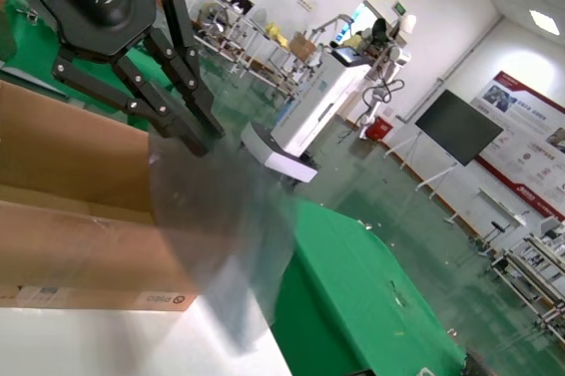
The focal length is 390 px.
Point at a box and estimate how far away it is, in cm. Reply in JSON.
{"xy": [60, 231], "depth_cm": 40.2}
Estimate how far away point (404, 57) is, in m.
2.987
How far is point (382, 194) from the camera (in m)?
5.800
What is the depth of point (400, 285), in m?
1.390
